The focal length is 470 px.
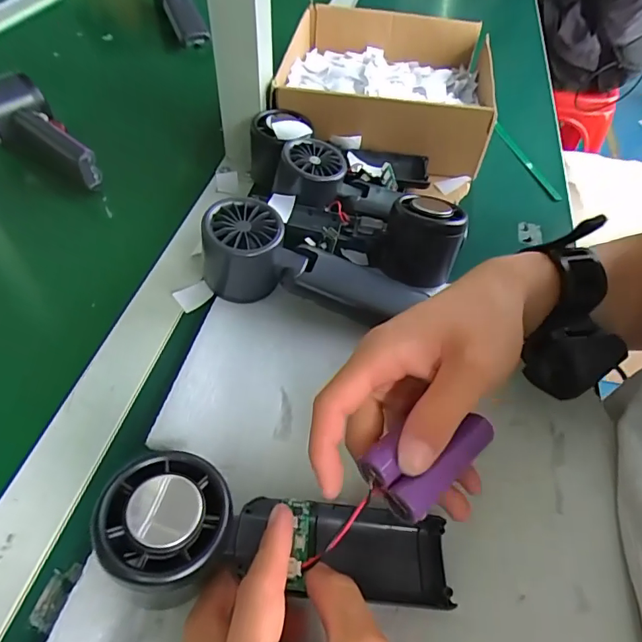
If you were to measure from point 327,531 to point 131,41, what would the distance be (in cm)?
72.4

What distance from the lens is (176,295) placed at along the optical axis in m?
0.35

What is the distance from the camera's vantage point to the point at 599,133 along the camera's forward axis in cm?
140.3

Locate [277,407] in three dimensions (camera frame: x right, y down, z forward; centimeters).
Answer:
(-2.7, 5.4, 29.3)

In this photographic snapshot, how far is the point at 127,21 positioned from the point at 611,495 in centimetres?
81.1

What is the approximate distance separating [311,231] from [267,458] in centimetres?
16.4

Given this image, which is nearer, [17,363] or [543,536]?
[543,536]

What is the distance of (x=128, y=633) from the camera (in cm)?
21.6

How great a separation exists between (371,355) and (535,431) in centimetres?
14.4

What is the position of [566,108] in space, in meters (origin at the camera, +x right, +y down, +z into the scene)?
(0.671, -0.581, 1.274)

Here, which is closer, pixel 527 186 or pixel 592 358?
pixel 592 358

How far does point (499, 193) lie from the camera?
447 millimetres

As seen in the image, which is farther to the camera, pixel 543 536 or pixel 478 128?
pixel 478 128

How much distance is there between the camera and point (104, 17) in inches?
25.11

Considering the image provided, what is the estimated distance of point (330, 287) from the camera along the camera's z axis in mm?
316

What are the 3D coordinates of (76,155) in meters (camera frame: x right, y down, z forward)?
(-0.211, -0.143, 0.403)

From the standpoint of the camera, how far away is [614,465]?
276 millimetres

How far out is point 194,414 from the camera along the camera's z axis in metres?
0.28

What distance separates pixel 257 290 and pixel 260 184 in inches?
5.86

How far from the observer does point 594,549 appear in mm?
245

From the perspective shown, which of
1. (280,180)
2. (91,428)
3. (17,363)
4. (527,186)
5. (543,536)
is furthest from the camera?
(17,363)

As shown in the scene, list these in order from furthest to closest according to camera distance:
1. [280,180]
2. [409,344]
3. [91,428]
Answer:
1. [280,180]
2. [91,428]
3. [409,344]

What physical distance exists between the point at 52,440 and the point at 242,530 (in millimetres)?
143
